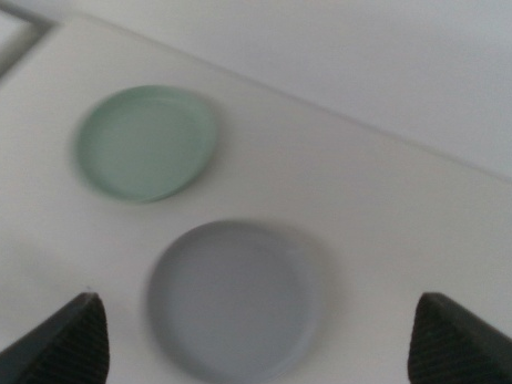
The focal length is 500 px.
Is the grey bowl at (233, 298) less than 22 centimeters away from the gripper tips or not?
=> no
